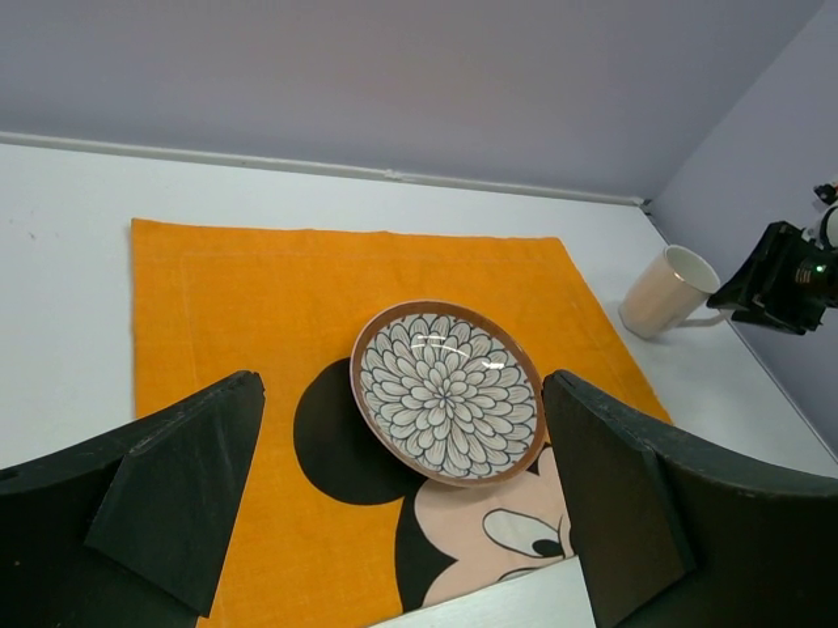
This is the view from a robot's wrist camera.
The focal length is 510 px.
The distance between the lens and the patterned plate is 52.1 centimeters.
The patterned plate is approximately 20.2 centimeters in width.
